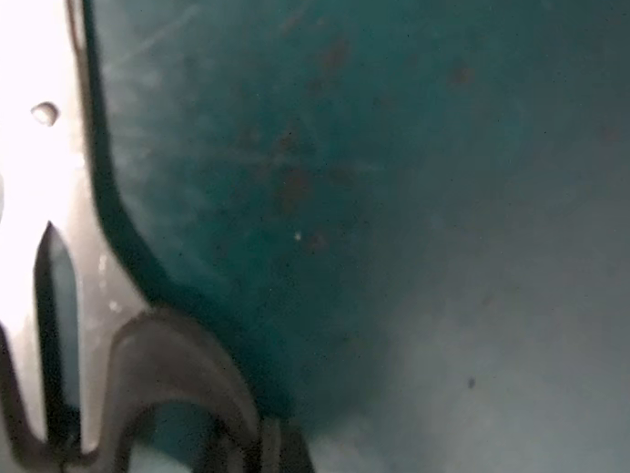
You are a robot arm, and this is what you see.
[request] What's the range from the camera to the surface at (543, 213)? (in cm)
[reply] 9.2 centimetres.
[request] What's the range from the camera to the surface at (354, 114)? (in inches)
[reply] 3.2 inches.
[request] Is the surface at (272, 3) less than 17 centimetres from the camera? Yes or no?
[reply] Yes.
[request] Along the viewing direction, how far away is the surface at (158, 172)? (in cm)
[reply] 8.0 centimetres.
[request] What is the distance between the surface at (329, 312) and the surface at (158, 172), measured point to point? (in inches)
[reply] 1.3 inches.
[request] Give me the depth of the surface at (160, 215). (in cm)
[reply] 8.2 centimetres.
